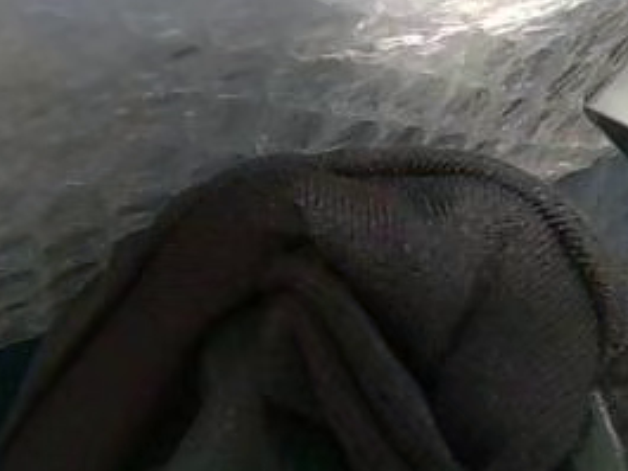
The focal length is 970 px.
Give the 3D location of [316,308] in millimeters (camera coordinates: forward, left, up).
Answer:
(68, 0, -5)

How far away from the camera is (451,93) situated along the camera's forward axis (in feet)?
0.354

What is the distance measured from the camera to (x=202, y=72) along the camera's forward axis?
0.088 metres

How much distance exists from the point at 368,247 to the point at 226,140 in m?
0.035

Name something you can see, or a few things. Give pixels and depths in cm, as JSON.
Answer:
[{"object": "bunched black knit cloth", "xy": [366, 372], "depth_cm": 6.4}]

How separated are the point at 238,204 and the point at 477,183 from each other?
0.018 meters

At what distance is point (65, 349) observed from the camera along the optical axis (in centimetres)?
9.3

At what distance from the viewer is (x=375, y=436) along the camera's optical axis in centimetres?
6.4

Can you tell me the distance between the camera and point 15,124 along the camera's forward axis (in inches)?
3.42

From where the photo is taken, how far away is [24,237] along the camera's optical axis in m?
0.102

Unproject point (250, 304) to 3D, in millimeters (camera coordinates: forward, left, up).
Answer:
(75, 5, -5)

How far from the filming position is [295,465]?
2.53 inches

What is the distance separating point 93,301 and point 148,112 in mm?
18

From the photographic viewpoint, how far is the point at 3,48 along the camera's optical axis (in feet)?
0.257

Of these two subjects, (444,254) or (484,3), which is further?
(484,3)

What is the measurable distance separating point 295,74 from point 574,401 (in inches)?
1.71
